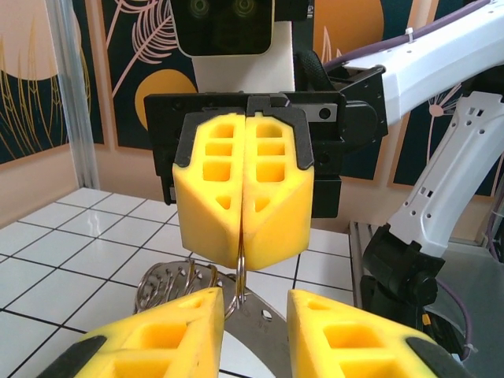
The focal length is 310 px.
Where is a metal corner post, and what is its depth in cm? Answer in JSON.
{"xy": [81, 159], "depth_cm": 85.3}
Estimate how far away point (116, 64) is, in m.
0.754
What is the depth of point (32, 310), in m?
0.445
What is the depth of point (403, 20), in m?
0.553
